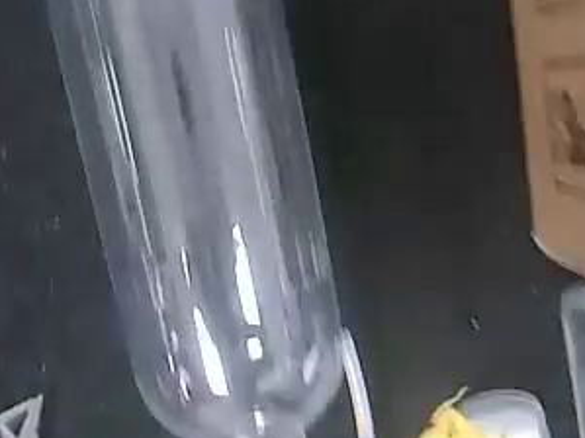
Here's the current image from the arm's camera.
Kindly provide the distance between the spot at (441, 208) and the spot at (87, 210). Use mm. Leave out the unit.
75
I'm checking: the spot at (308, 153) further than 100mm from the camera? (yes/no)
Yes
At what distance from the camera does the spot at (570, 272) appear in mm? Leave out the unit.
198
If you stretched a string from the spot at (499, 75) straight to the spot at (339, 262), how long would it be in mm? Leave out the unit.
49
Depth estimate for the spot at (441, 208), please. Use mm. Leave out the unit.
194
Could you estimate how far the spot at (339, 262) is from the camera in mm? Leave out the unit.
194
